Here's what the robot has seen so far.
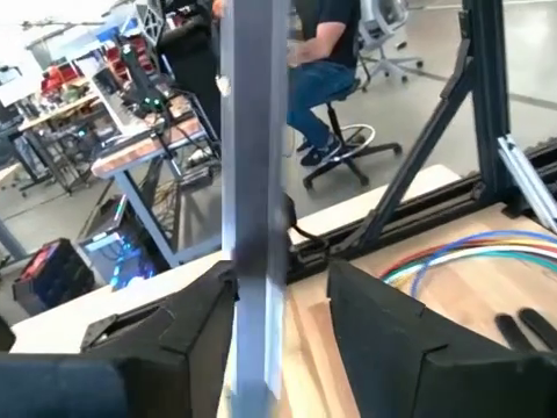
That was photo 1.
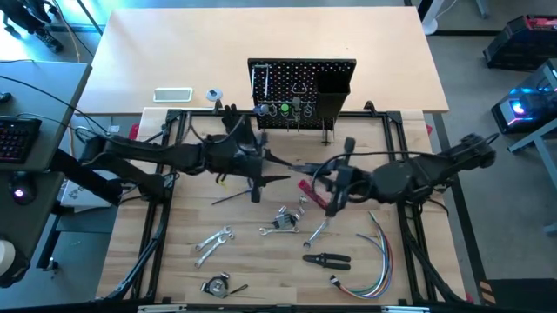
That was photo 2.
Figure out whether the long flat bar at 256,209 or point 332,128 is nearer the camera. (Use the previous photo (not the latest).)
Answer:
The long flat bar at 256,209.
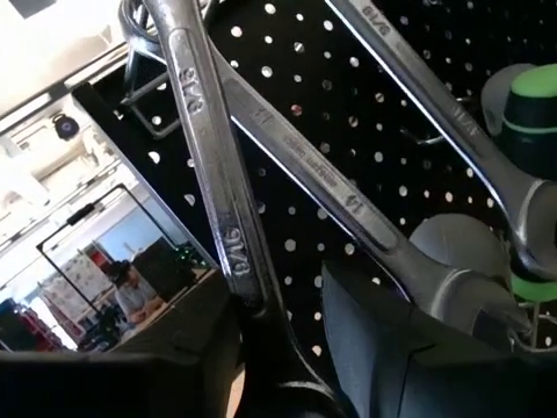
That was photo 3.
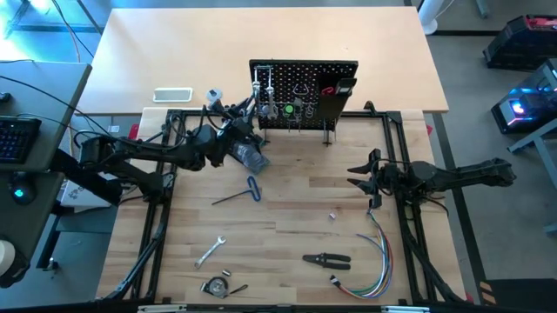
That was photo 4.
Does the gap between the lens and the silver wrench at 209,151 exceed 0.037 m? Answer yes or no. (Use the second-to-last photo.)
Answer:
Yes.
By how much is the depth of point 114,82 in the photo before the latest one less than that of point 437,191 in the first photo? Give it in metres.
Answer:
0.51 m.
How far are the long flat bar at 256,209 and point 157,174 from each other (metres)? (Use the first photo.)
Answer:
~2.44 m.
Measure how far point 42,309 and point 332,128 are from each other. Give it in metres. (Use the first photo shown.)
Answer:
~2.17 m.
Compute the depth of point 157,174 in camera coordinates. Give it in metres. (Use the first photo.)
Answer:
~2.40 m.
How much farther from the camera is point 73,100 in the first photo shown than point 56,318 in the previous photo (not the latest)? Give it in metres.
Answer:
1.20 m.
